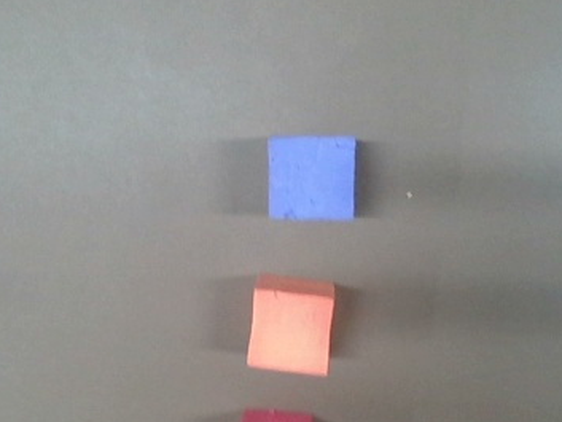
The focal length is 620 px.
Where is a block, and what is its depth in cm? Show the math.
Pixel: (309, 166)
Edges: (269, 178), (354, 178)
Size in the image = 354 - 269 = 85 px
True size ~ 6.0 cm
Depth = focal length * true size / size in the image = 620 * 6.0 / 85 = 43.8 cm
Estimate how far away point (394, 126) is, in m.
0.49
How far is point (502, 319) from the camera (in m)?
0.52
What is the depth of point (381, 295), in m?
0.52
